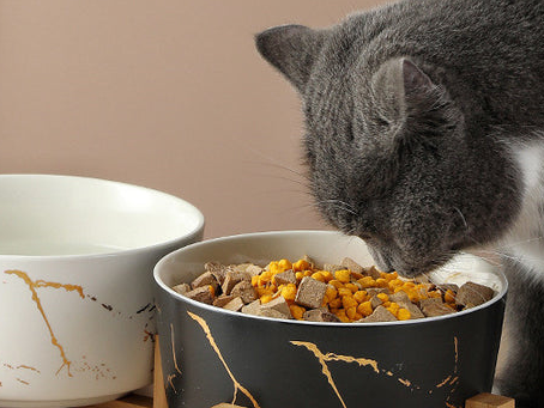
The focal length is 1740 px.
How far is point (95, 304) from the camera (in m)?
0.84
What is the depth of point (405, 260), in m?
0.81
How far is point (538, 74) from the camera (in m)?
0.80
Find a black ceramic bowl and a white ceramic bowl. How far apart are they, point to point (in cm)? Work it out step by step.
Black ceramic bowl: at (325, 365), depth ~ 75.9 cm
White ceramic bowl: at (26, 282), depth ~ 82.3 cm
Offset across the image ~ 14.2 cm
Depth offset = 82.3 - 75.9 = 6.4 cm
Distance = sqrt(offset across the image**2 + depth offset**2) = sqrt(14.2**2 + 6.4**2) = 15.6 cm
